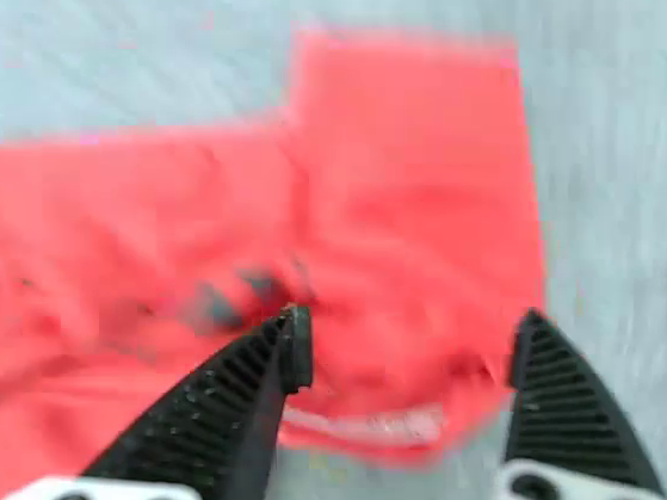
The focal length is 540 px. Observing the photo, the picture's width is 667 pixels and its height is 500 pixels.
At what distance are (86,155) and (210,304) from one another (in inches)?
3.21

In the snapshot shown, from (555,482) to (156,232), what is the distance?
0.627 ft

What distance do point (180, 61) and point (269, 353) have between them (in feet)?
0.556

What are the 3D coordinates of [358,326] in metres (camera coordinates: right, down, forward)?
(0.011, 0.034, 0.240)

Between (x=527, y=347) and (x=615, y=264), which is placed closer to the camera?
(x=527, y=347)

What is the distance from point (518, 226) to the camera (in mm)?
260

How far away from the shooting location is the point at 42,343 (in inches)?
8.70

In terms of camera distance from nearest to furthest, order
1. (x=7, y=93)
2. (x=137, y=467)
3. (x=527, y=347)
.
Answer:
1. (x=137, y=467)
2. (x=527, y=347)
3. (x=7, y=93)

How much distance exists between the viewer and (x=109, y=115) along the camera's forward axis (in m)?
0.232

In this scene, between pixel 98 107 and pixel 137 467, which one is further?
pixel 98 107

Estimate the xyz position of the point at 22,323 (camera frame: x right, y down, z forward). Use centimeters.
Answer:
(-12.6, 3.0, 22.1)

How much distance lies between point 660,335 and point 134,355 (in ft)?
0.832

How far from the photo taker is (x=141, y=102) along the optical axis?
0.234 metres

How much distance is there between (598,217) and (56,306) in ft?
0.826

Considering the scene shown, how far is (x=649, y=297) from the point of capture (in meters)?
0.276

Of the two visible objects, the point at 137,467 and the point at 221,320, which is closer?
the point at 137,467

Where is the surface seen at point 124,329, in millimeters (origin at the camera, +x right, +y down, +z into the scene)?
(-87, 33, 227)

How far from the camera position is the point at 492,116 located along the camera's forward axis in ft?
0.847

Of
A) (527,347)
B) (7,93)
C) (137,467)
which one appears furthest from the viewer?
(7,93)

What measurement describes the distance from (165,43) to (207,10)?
0.024 metres

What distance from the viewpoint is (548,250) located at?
266 mm

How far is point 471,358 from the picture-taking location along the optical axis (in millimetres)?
244

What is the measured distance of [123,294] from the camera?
22.7 centimetres
